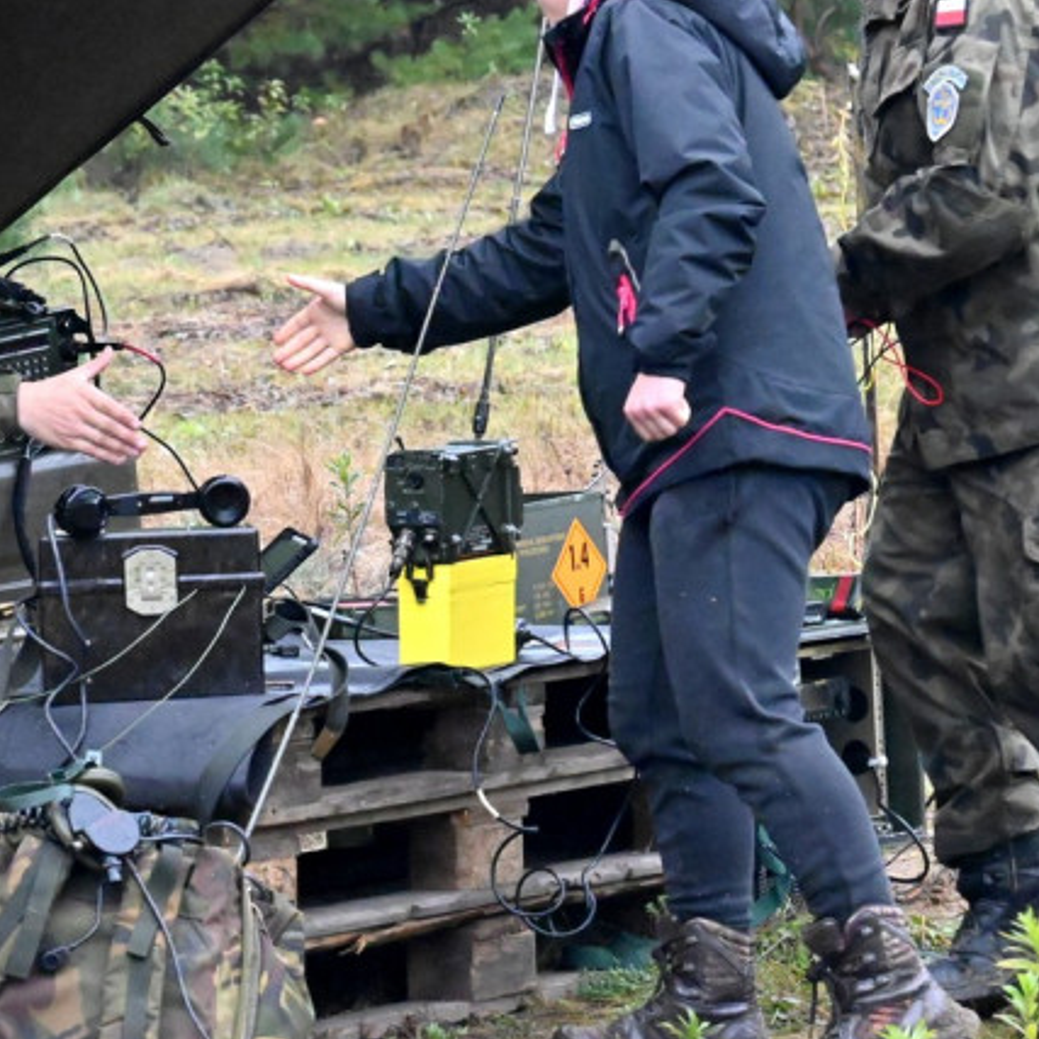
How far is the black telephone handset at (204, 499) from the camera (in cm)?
938.3
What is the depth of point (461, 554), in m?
9.422
